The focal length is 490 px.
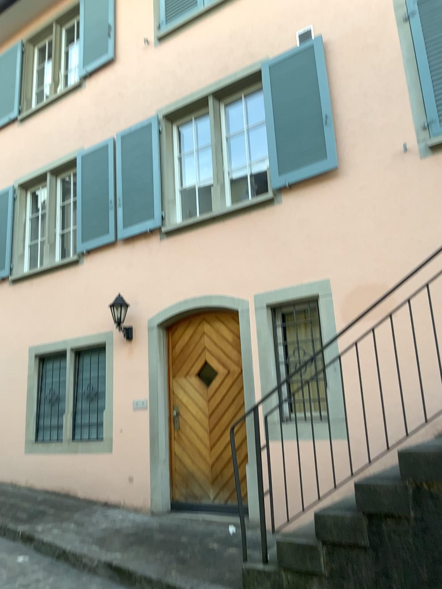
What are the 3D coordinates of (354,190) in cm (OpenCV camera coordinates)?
(122, -93, 452)

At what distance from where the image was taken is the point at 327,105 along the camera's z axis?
15.6 ft

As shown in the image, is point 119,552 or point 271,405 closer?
point 119,552

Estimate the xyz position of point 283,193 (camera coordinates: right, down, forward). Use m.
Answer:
(0.61, -0.99, 4.91)

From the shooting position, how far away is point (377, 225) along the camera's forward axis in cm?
435

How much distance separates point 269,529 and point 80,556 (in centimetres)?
168

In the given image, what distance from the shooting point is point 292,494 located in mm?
4312

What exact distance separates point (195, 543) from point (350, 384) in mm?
1854

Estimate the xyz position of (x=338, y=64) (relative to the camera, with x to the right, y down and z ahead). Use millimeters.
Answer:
(1116, -2190, 4727)

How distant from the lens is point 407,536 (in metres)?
2.74

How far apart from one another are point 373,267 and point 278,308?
1.03 metres

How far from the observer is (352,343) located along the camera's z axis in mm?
4301

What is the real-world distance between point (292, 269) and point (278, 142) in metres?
1.28

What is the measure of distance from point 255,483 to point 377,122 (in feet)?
10.8

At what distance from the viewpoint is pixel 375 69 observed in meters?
4.55

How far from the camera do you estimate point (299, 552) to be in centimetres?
306

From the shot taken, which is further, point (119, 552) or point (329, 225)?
point (329, 225)

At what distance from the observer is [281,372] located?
475 centimetres

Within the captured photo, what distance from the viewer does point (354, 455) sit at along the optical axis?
4121 millimetres

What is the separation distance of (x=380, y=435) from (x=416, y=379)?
0.55m
